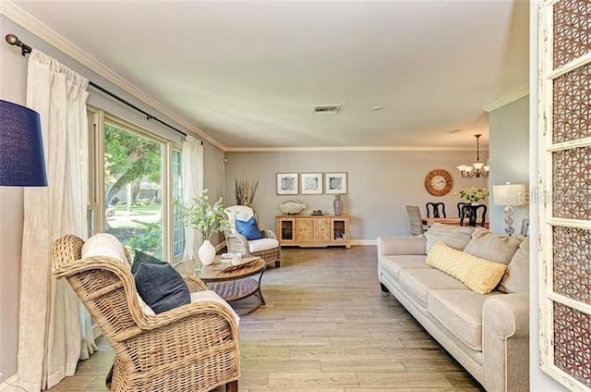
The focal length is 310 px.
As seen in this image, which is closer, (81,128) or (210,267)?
(81,128)

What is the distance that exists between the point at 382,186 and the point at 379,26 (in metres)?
5.75

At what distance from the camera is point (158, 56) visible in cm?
250

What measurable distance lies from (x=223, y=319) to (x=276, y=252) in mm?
3326

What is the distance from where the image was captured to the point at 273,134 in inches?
225

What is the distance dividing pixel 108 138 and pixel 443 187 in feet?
23.4

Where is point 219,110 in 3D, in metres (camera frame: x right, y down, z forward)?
(-1.02, -1.14, 4.07)

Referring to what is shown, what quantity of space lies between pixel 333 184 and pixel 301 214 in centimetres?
110

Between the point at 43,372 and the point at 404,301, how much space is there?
2915mm

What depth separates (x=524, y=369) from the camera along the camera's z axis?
1.66 m

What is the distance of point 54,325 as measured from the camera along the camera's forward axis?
2057mm

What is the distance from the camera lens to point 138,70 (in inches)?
110

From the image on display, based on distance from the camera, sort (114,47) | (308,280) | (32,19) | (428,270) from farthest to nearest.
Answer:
1. (308,280)
2. (428,270)
3. (114,47)
4. (32,19)

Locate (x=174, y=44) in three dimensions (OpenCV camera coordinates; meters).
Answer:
(-0.91, -1.14, 2.30)

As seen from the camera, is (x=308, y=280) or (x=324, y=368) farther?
(x=308, y=280)

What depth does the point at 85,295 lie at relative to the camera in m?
1.47

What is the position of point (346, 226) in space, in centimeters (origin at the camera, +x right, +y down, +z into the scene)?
(118, 69, 702)

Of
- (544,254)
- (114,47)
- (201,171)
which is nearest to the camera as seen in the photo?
(544,254)

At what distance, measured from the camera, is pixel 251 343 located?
2596mm

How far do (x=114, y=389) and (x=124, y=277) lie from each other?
0.73 meters

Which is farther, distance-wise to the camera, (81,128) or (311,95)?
(311,95)

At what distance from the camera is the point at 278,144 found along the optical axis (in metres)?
6.95

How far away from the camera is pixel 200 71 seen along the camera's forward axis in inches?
110
